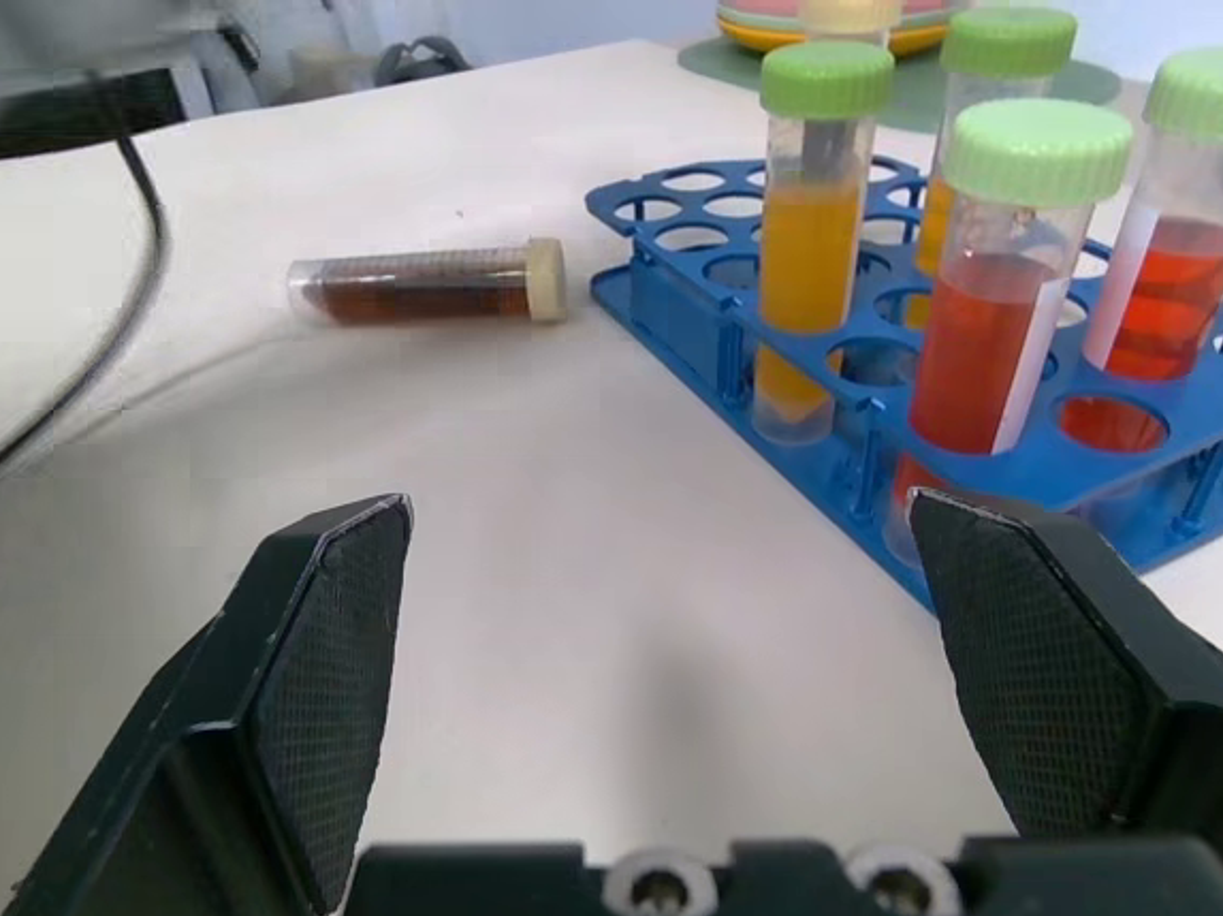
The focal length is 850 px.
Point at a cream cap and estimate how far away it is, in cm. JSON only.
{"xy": [545, 280], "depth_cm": 34.2}
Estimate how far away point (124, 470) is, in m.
0.290
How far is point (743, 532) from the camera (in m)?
0.247
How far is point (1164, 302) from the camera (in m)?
0.208
